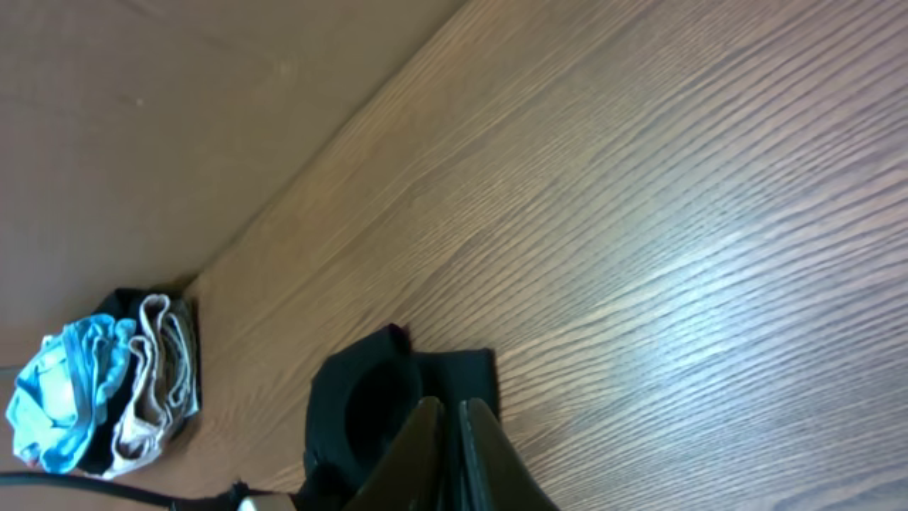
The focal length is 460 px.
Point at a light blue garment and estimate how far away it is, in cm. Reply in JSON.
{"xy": [71, 378], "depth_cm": 65.6}
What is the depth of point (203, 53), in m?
0.45
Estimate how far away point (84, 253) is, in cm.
64.4
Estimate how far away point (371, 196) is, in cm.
56.8
